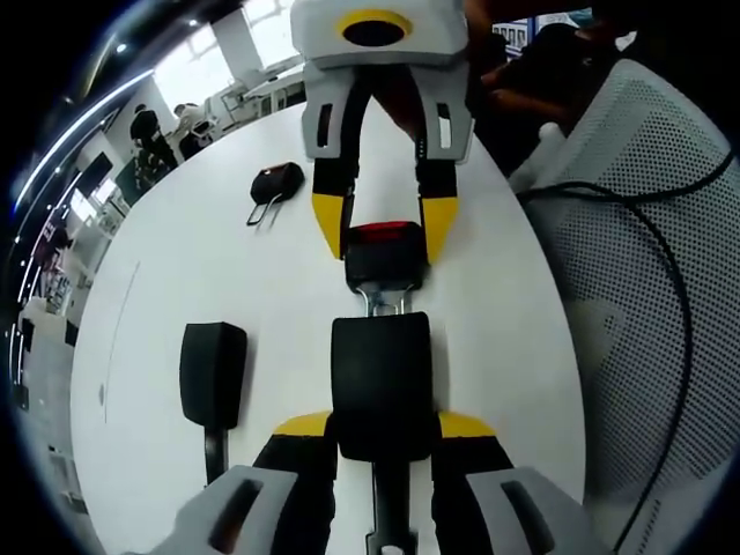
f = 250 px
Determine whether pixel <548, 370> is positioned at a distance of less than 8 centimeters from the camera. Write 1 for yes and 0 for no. 0
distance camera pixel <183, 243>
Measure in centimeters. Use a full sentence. Pixel <183, 243> has a depth from the camera of 24.3 centimeters.
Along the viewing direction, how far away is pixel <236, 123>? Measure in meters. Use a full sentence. The distance between the lens and pixel <236, 123> is 2.731 meters.
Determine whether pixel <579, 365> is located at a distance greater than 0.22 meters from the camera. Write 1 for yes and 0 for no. 0
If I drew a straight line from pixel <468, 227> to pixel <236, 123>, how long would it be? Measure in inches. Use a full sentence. A string stretched from pixel <468, 227> to pixel <236, 123> would measure 175.9 inches.
